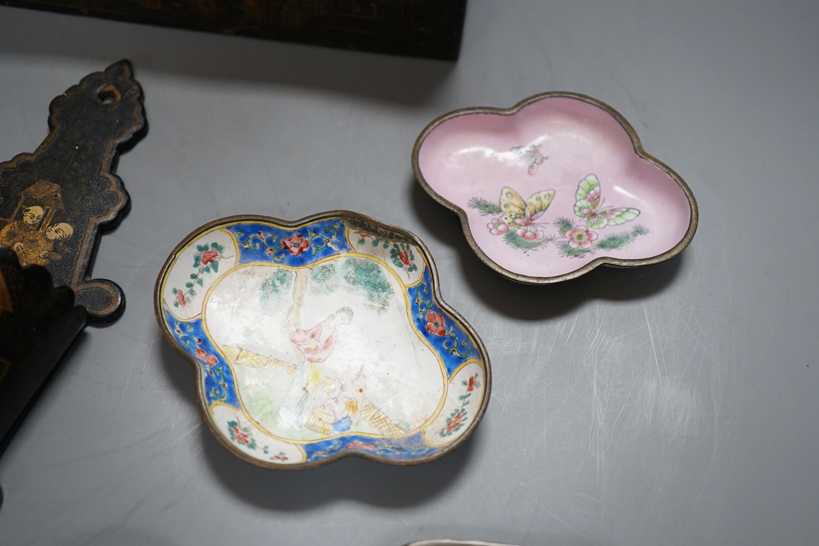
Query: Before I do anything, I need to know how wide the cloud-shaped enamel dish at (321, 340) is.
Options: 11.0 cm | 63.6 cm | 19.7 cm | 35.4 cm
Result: 11.0 cm
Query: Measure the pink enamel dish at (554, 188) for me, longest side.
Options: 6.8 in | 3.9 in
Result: 3.9 in
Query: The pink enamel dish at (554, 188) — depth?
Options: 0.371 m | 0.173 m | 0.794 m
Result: 0.371 m
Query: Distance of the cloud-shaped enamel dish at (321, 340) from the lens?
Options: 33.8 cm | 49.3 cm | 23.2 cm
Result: 33.8 cm
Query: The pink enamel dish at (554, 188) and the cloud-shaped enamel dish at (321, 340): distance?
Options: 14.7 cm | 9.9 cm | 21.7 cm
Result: 9.9 cm
